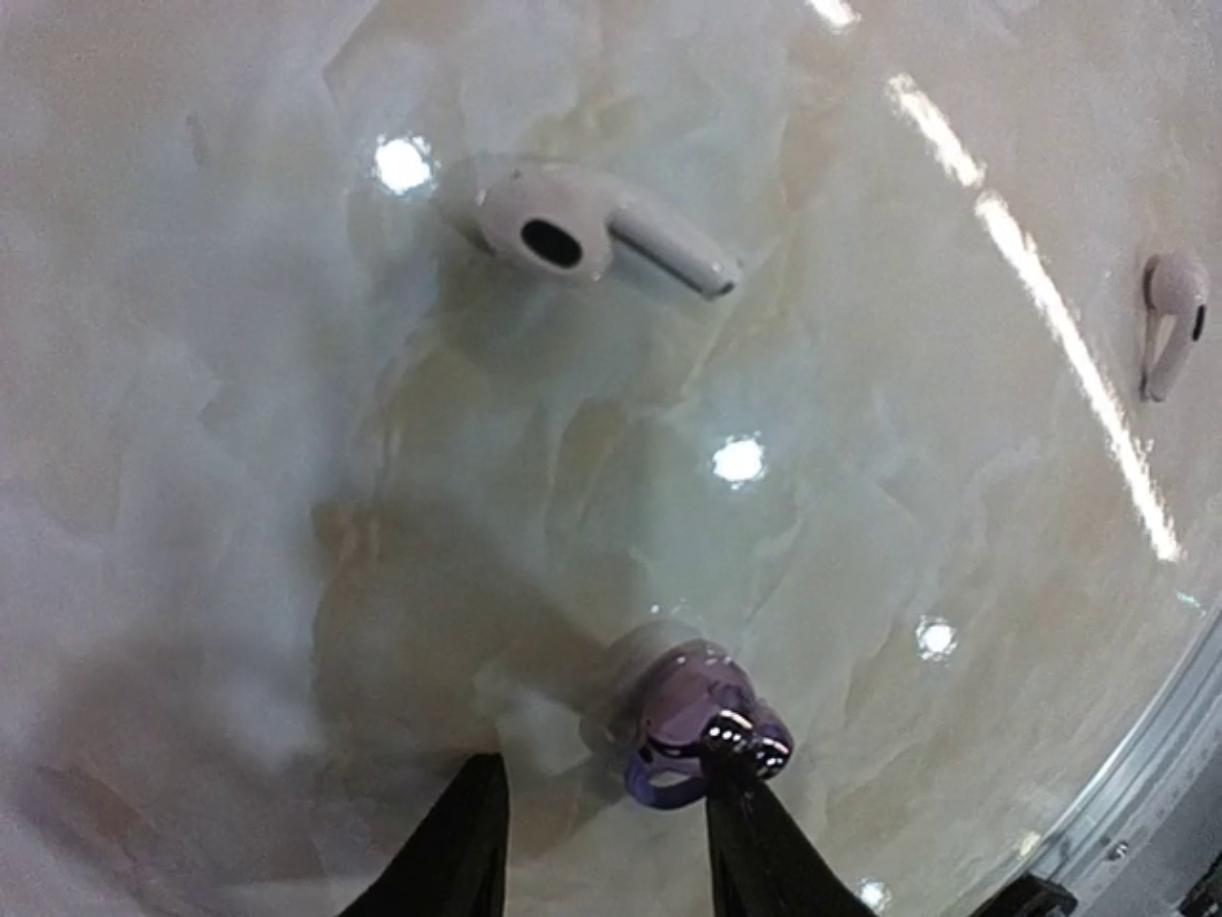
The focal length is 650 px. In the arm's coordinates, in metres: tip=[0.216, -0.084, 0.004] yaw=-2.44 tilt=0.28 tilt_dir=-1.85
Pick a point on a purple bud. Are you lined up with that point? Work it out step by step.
Purple bud: pixel (692, 725)
Spot straight below the gripper: (599, 761)
Gap right in the image ≈ 0.012 m
Gap up in the image ≈ 0.014 m
Image right, in the arm's axes = (cos(yaw), sin(yaw)) = (cos(-2.44), sin(-2.44)) = (-0.764, -0.645)
Image up, in the arm's axes = (-sin(yaw), cos(yaw)) = (0.645, -0.764)
Move = gap right × image right + gap up × image up = 0.012 × (-0.764, -0.645) + 0.014 × (0.645, -0.764) = (0.000, -0.018) m
Target = tip + move = (0.216, -0.084) + (0.000, -0.018) = (0.216, -0.102) m
Length of the move = √(0.000² + (-0.018)²) = 0.018 m
Lined up (within 0.02 m)? 0.018 < 0.02, so yes
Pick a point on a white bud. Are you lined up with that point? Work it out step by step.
White bud: pixel (592, 226)
Spot straight below the gripper: (599, 761)
Gap right in the image ≈ -0.004 m
Gap up in the image ≈ 0.081 m
Image right, in the arm's axes = (cos(yaw), sin(yaw)) = (cos(-2.44), sin(-2.44)) = (-0.764, -0.645)
Image up, in the arm's axes = (-sin(yaw), cos(yaw)) = (0.645, -0.764)
Move = gap right × image right + gap up × image up = -0.004 × (-0.764, -0.645) + 0.081 × (0.645, -0.764) = (0.055, -0.059) m
Target = tip + move = (0.216, -0.084) + (0.055, -0.059) = (0.271, -0.143) m
Length of the move = √(0.055² + (-0.059)²) = 0.081 m
Lined up (within 0.02 m)? 0.081 ≥ 0.02, so no
